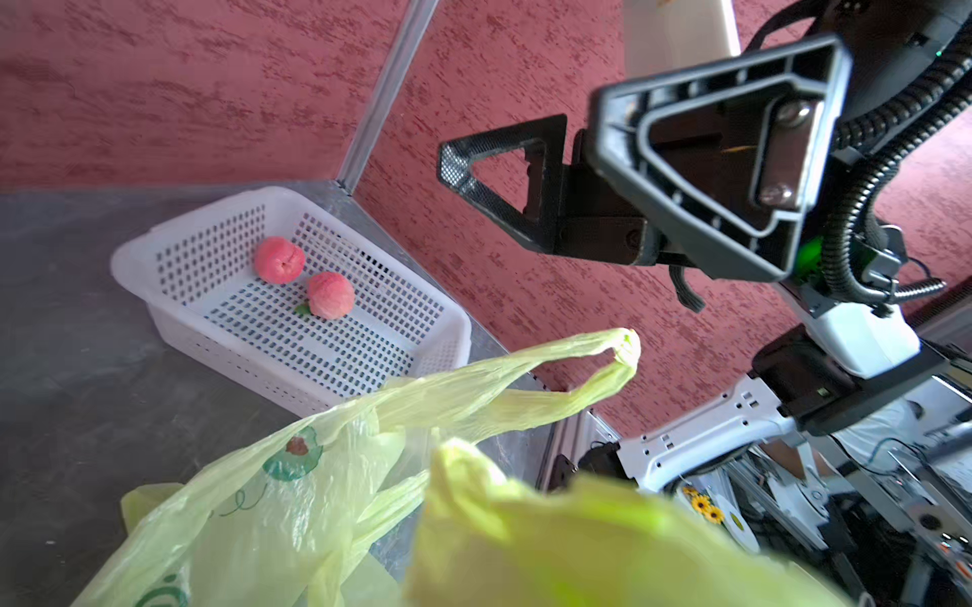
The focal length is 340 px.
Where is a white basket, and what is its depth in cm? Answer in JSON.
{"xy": [132, 256], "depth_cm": 30.5}
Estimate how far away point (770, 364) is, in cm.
39.0
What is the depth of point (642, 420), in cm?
78.4
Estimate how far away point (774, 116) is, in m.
0.10
